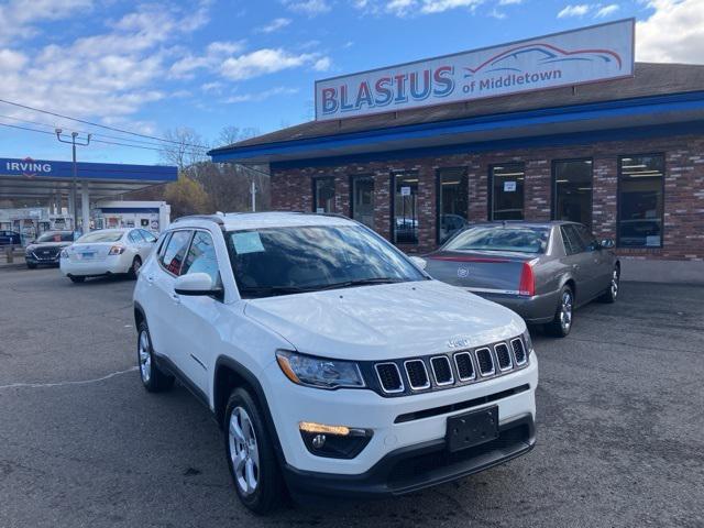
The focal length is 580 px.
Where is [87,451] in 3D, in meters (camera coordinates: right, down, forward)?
(-1.97, 1.39, 4.34)

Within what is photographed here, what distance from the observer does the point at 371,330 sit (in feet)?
10.1

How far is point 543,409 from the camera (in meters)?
4.97

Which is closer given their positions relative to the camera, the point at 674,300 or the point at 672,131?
the point at 674,300

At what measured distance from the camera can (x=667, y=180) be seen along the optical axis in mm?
13312

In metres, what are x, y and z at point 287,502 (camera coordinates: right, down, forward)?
(-0.36, 1.35, 3.31)

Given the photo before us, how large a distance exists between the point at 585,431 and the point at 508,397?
66.3 inches

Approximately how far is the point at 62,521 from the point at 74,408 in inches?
84.0

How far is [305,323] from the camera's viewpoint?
10.4 feet

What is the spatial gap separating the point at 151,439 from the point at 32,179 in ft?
113

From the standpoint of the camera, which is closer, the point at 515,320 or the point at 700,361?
the point at 515,320

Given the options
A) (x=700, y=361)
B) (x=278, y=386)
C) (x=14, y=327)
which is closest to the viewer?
(x=278, y=386)

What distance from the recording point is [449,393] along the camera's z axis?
295 centimetres

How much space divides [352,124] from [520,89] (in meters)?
5.65

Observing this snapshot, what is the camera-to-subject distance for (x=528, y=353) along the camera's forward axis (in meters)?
3.51

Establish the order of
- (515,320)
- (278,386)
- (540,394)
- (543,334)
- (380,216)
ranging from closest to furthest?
(278,386) < (515,320) < (540,394) < (543,334) < (380,216)

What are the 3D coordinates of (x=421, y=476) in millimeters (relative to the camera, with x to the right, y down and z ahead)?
(346, 1054, 2893)

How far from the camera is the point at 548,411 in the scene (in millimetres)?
4930

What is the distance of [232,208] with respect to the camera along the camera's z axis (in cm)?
7244

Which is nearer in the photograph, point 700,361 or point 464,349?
point 464,349

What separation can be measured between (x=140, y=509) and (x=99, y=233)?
14.4 meters

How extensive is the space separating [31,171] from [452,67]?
24.7 m

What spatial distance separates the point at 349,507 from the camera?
3.41 meters
